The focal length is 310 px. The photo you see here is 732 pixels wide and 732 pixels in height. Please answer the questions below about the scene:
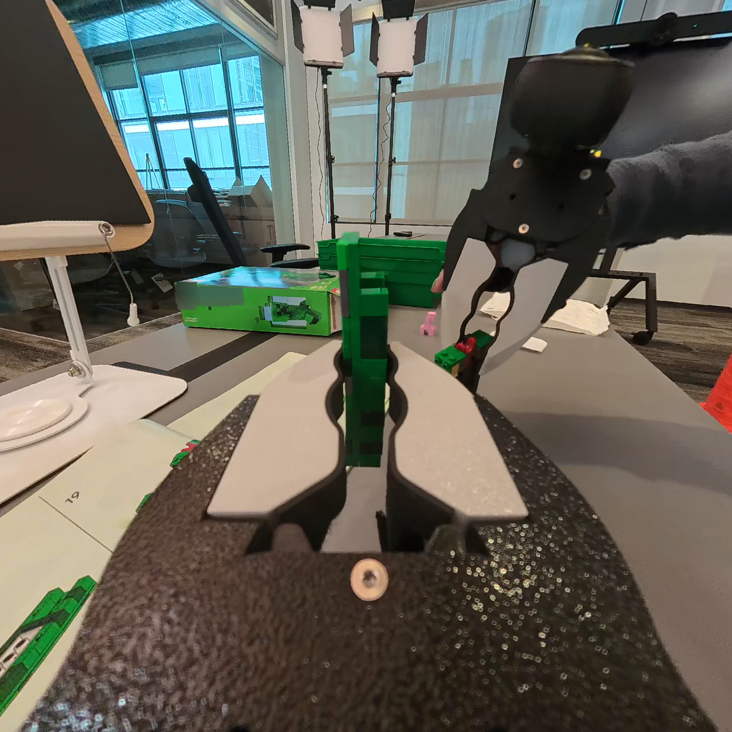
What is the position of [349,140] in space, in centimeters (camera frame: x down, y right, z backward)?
(-290.4, -20.9, -395.5)

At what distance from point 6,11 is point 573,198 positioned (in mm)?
460

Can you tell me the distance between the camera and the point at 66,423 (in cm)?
27.8

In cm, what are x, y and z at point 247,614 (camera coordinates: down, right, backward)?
(3.7, -1.8, -4.6)

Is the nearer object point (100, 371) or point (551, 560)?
point (551, 560)

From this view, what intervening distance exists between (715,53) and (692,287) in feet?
7.278

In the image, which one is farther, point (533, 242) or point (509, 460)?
point (533, 242)

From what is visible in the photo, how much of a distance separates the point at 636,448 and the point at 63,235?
0.530 metres

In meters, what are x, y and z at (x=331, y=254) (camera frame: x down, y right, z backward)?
(-0.252, -0.077, -0.697)

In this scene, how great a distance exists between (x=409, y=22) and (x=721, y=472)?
2397mm

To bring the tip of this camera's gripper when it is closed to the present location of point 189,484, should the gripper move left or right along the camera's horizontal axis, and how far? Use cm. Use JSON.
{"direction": "left", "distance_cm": 4.0}

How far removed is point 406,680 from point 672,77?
3332mm

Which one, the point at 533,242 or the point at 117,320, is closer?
the point at 533,242

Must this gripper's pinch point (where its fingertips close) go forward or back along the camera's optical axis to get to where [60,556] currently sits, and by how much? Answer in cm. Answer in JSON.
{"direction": "forward", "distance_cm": 3.1}

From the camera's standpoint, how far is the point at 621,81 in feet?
0.382

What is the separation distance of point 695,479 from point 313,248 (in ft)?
15.689

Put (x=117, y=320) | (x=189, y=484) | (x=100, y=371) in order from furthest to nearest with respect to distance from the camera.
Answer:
(x=117, y=320) → (x=100, y=371) → (x=189, y=484)

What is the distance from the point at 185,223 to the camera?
3243 mm

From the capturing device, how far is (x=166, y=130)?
4.541 meters

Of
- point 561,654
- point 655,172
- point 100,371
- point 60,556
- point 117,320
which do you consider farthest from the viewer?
point 117,320

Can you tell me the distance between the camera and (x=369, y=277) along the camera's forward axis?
4.46 inches

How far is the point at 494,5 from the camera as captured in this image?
3.061m

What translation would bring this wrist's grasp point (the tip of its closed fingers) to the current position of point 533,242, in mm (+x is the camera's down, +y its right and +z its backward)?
(-76, 114, -66)

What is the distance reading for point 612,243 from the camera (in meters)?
0.253

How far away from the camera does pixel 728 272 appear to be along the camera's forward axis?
10.260 feet

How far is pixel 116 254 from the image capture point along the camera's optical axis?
2900 mm

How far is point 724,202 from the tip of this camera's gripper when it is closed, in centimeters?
29.8
